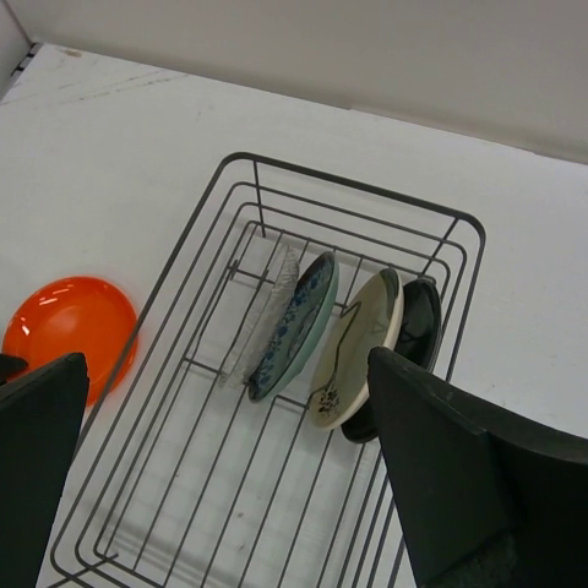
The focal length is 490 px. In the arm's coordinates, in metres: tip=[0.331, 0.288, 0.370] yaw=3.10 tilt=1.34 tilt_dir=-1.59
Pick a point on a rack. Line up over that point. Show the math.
Rack: at (201, 486)
Where the gripper would land: (278, 478)
Gap right in the picture ≈ -0.074 m
Gap up in the picture ≈ -0.006 m
Picture right, in the arm's axes = (cos(yaw), sin(yaw)) = (cos(3.10), sin(3.10)) = (-0.999, 0.042)
Picture up, in the arm's axes = (-sin(yaw), cos(yaw)) = (-0.042, -0.999)
Move = gap right × picture right + gap up × picture up = -0.074 × (-0.999, 0.042) + (-0.006) × (-0.042, -0.999) = (0.074, 0.003) m
New position = tip + move = (0.331, 0.288) + (0.074, 0.003) = (0.405, 0.291) m
Distance to move = √(0.074² + 0.003²) = 0.074 m
Lined up before moving (within 0.02 m)? 0.074 ≥ 0.02, so no
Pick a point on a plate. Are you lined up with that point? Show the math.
Plate: at (370, 321)
Where the gripper would land: (278, 478)
Gap right in the picture ≈ 0.086 m
Gap up in the picture ≈ 0.113 m
Picture right, in the arm's axes = (cos(yaw), sin(yaw)) = (cos(3.10), sin(3.10)) = (-0.999, 0.042)
Picture up, in the arm's axes = (-sin(yaw), cos(yaw)) = (-0.042, -0.999)
Move = gap right × picture right + gap up × picture up = 0.086 × (-0.999, 0.042) + 0.113 × (-0.042, -0.999) = (-0.091, -0.109) m
New position = tip + move = (0.331, 0.288) + (-0.091, -0.109) = (0.240, 0.179) m
Distance to move = √((-0.091)² + (-0.109)²) = 0.142 m
Lined up (within 0.02 m)? 0.142 ≥ 0.02, so no
